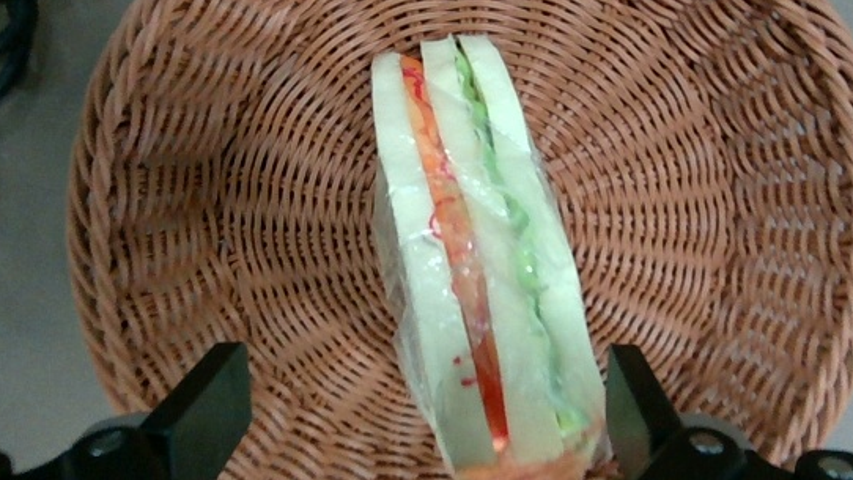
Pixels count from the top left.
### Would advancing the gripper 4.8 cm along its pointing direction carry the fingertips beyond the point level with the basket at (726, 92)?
no

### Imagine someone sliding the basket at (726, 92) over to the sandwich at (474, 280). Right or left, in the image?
left

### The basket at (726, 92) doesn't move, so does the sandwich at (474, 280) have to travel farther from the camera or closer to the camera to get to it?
farther

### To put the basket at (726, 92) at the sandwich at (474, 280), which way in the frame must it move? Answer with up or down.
down

